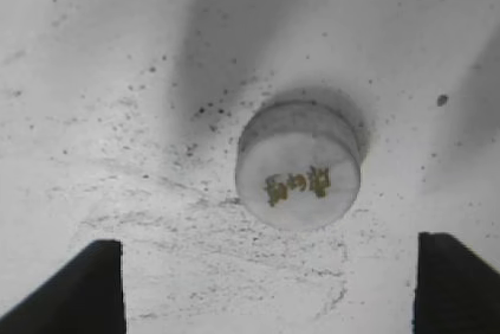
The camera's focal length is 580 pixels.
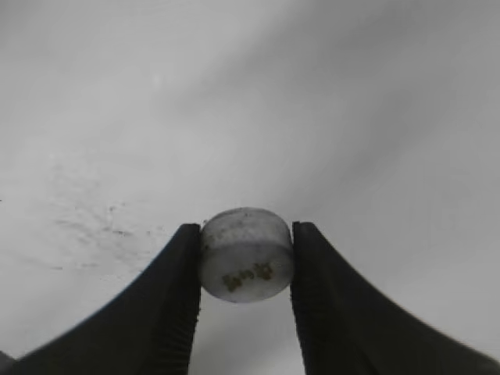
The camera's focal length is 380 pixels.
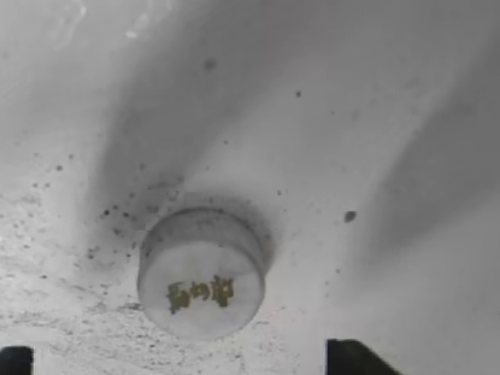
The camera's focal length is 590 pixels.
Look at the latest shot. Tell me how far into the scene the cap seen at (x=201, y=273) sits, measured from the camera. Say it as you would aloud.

thirteen centimetres

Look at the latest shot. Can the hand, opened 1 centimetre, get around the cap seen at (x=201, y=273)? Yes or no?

no

